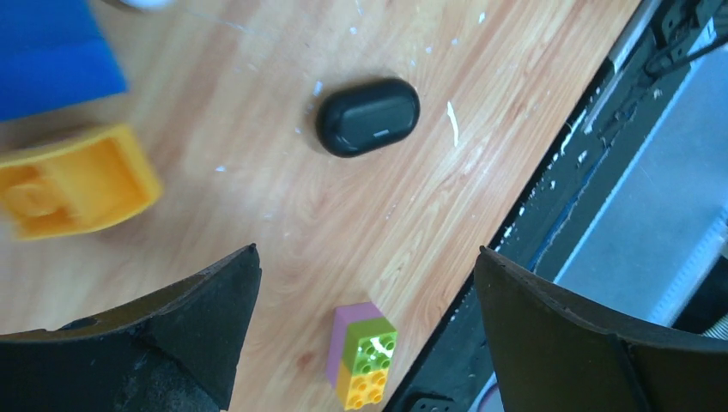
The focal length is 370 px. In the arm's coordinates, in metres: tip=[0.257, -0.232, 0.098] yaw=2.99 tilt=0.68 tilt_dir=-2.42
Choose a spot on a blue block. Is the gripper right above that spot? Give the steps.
Blue block: at (59, 68)
Spot straight below the gripper: (295, 184)
Error right in the picture: about -0.094 m
Error up in the picture: about 0.068 m
Picture right, in the arm's axes = (cos(yaw), sin(yaw)) = (cos(2.99), sin(2.99)) = (-0.989, 0.151)
Picture up, in the arm's axes = (-sin(yaw), cos(yaw)) = (-0.151, -0.989)
Move = error right * picture right + error up * picture up = -0.094 * (-0.989, 0.151) + 0.068 * (-0.151, -0.989) = (0.083, -0.081) m
Goal = tip + move = (0.257, -0.232) + (0.083, -0.081) = (0.340, -0.313) m
Distance to move = sqrt(0.083^2 + (-0.081)^2) = 0.116 m
Lined up (within 0.02 m)? 0.116 >= 0.02, so no
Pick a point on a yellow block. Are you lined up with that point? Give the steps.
Yellow block: at (360, 390)
Spot straight below the gripper: (295, 184)
Error right in the picture: about 0.028 m
Error up in the picture: about -0.148 m
Picture right, in the arm's axes = (cos(yaw), sin(yaw)) = (cos(2.99), sin(2.99)) = (-0.989, 0.151)
Picture up, in the arm's axes = (-sin(yaw), cos(yaw)) = (-0.151, -0.989)
Move = error right * picture right + error up * picture up = 0.028 * (-0.989, 0.151) + (-0.148) * (-0.151, -0.989) = (-0.005, 0.151) m
Goal = tip + move = (0.257, -0.232) + (-0.005, 0.151) = (0.252, -0.081) m
Distance to move = sqrt((-0.005)^2 + 0.151^2) = 0.151 m
Lined up (within 0.02 m)? 0.151 >= 0.02, so no
